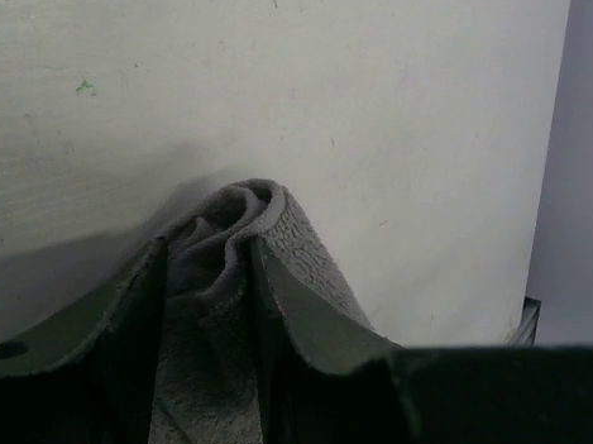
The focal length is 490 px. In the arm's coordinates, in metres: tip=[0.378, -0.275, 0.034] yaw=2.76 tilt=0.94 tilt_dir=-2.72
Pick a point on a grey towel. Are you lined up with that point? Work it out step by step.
Grey towel: pixel (206, 418)
Spot straight below the gripper: (208, 243)
Offset right in the image ≈ -0.012 m
Offset up in the image ≈ -0.047 m
Image right, in the arm's axes = (cos(yaw), sin(yaw)) = (cos(2.76), sin(2.76)) = (-0.928, 0.372)
Image up, in the arm's axes = (-sin(yaw), cos(yaw)) = (-0.372, -0.928)
Move = offset right * image right + offset up * image up = -0.012 * (-0.928, 0.372) + (-0.047) * (-0.372, -0.928) = (0.029, 0.039) m
New position = tip + move = (0.378, -0.275) + (0.029, 0.039) = (0.407, -0.236) m
Distance to move = sqrt(0.029^2 + 0.039^2) = 0.049 m
Lined up (within 0.02 m)? 0.049 >= 0.02, so no
